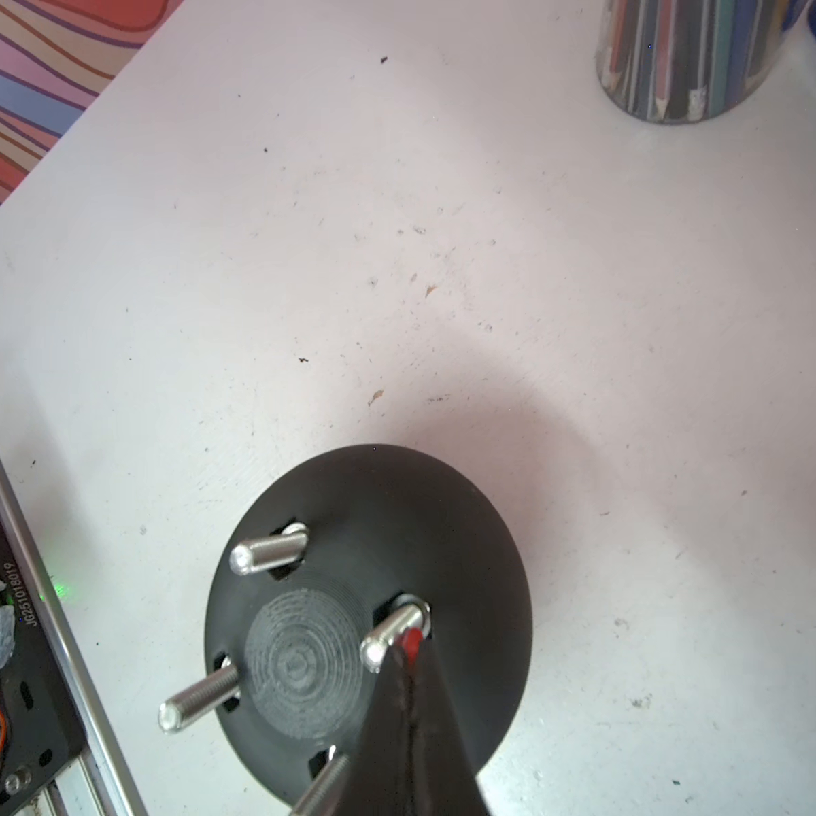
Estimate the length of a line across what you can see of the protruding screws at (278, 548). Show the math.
True size ≈ 2.3 cm
Opposite edges: (230, 566), (308, 537)
Size in pixels = √((308 - 230)² + (566 - 537)²) = 83 px
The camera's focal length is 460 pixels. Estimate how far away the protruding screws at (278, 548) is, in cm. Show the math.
Depth = focal length × true size / size in pixels = 460 × 2.3 / 83 = 12.7 cm
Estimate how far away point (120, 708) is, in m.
0.265
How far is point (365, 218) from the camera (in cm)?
27.7
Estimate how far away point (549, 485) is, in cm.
22.7
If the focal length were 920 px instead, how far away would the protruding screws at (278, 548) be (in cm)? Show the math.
Depth = focal length × true size / size in pixels = 920 × 2.3 / 83 = 25.5 cm
